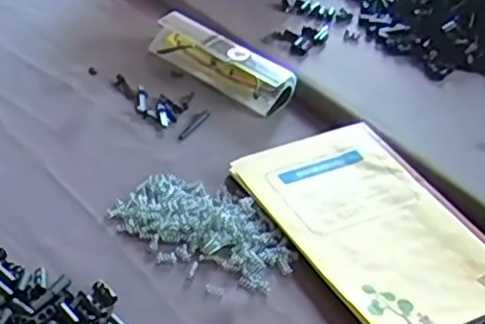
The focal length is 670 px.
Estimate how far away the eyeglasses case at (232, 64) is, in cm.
65.9
